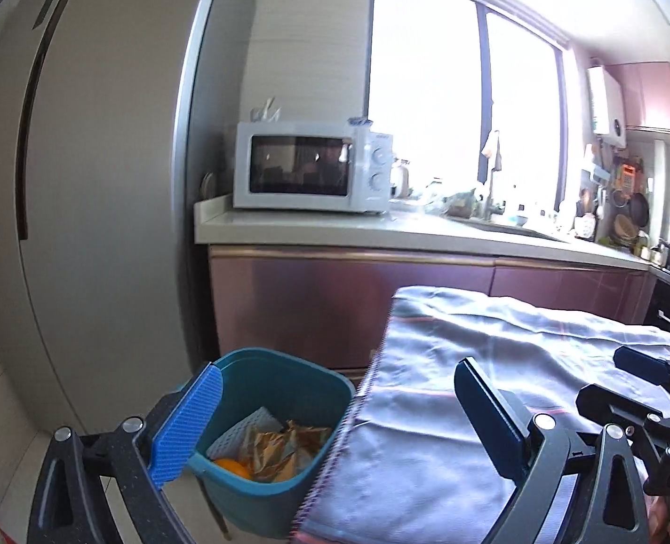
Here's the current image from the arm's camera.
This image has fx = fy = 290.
Relative to the camera, point (140, 221) sits at a depth of 45.2cm.
For point (170, 351) versus point (514, 145), the deeper object is point (514, 145).
The vector from point (170, 351) to point (119, 277) has a length of 19.6cm.
The distance from the camera to point (149, 398) is 56.9cm.
Measured from the camera, the closer of point (498, 447) and point (119, 277) is point (498, 447).
The estimated depth of point (310, 203) from the camera is 77.4cm.
